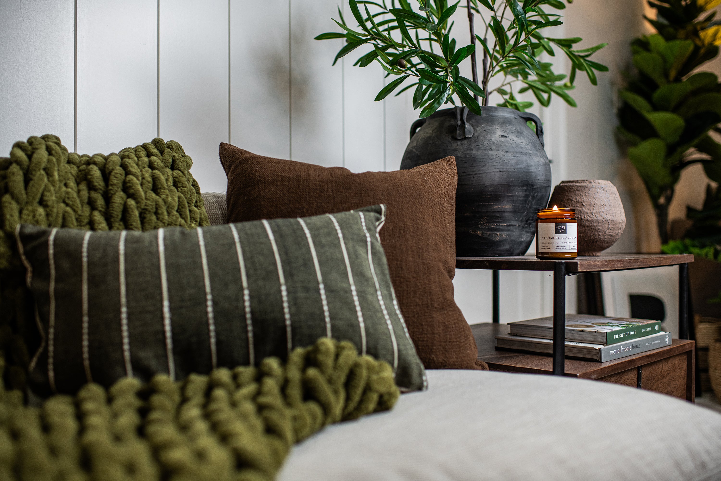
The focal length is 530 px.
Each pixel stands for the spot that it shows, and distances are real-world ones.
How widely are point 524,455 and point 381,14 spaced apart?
3.53 feet

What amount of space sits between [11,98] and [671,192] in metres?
2.72

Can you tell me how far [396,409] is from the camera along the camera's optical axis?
62 centimetres

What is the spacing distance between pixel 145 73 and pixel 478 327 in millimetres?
1162

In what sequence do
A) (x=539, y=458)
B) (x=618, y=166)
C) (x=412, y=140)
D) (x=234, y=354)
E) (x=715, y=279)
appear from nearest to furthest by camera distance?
(x=539, y=458) → (x=234, y=354) → (x=412, y=140) → (x=715, y=279) → (x=618, y=166)

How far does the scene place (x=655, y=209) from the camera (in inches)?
104

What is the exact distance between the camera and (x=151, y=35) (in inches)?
46.5

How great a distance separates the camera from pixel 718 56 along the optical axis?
9.91ft

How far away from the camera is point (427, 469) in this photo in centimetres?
48

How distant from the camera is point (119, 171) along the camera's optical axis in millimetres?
779

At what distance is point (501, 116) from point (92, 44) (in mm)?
924

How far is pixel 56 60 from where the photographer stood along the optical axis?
1053 mm

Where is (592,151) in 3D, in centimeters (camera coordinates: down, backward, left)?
(-42, -252, -111)

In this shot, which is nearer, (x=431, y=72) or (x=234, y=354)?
(x=234, y=354)

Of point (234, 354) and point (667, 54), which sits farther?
point (667, 54)

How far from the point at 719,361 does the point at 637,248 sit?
2.97 feet

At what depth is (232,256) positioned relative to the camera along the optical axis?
644mm

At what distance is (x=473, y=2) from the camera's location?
54.1 inches

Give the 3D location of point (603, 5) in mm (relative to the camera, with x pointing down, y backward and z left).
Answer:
(-1143, -2564, -1183)

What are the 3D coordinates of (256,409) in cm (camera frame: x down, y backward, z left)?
(17, -51, 10)

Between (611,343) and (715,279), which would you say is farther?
(715,279)

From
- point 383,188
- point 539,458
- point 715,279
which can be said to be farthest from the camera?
point 715,279

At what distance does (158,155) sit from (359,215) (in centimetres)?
35
